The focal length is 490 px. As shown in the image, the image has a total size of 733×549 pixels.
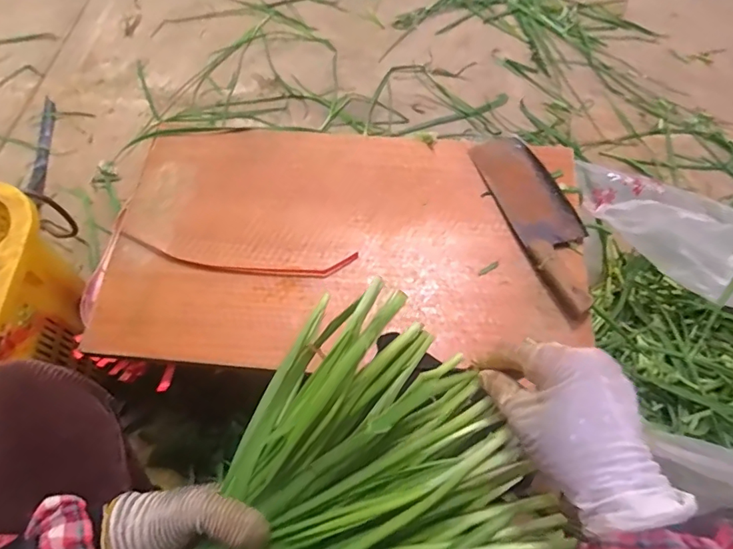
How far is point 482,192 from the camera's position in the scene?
2.219ft

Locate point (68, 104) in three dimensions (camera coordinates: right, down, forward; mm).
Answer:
(-722, -411, 1198)

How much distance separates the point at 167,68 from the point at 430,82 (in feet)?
2.105

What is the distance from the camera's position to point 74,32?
1.287 metres

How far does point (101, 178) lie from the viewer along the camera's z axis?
1071mm

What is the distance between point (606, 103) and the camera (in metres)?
1.137

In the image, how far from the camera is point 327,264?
63.2 cm

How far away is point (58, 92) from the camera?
1.207 metres

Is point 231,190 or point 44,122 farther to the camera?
point 44,122

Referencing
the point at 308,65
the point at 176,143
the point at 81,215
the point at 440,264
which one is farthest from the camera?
the point at 308,65

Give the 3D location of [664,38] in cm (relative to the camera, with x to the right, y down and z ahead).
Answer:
(73.7, -58.4, 122.2)

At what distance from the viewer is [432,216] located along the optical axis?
2.179 ft

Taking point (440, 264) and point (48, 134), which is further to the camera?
point (48, 134)

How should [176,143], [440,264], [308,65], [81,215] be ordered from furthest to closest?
[308,65], [81,215], [176,143], [440,264]

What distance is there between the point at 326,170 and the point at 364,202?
0.073m

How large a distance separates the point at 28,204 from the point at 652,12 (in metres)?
1.444

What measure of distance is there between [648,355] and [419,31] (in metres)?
0.923

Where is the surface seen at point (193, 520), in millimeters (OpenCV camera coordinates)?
(-112, 160, 322)

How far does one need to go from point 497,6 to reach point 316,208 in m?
0.943

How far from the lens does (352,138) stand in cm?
70.4

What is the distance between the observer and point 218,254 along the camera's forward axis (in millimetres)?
643

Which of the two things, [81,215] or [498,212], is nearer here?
[498,212]

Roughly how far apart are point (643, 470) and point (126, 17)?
1506mm
